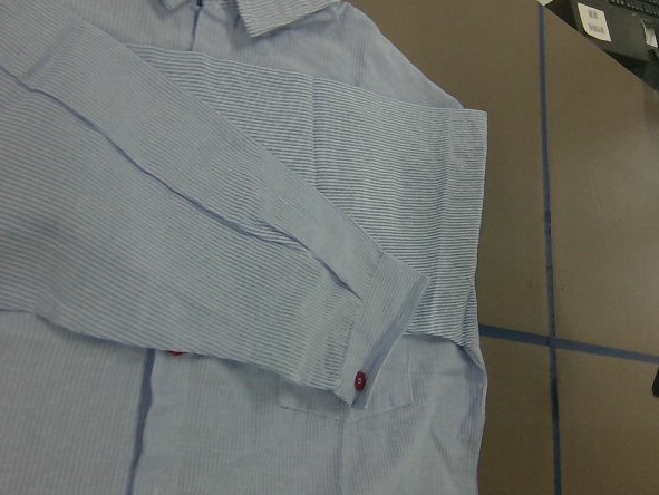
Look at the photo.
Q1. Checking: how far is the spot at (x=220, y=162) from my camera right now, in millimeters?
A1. 331 mm

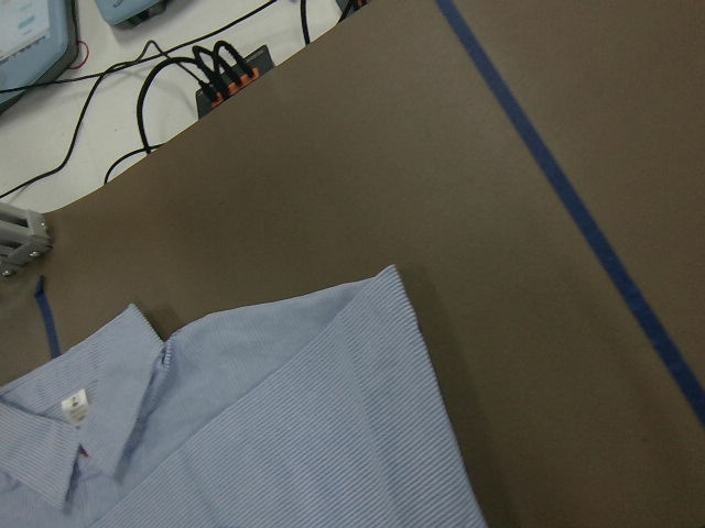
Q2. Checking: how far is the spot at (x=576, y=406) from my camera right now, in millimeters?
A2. 288 mm

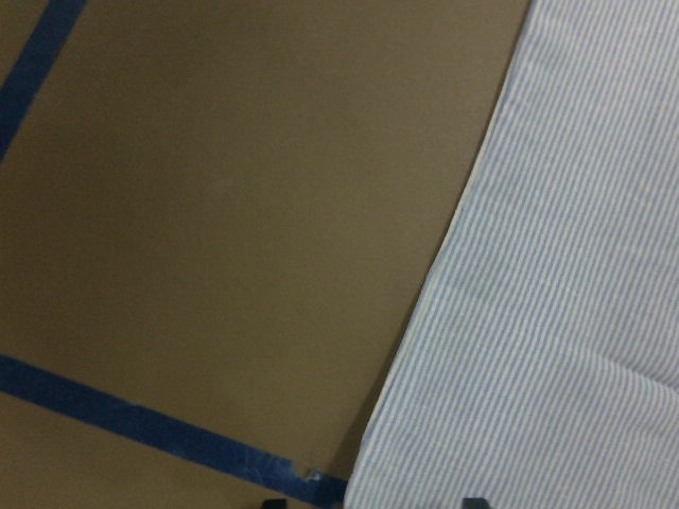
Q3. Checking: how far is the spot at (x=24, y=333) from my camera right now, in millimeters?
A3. 144 mm

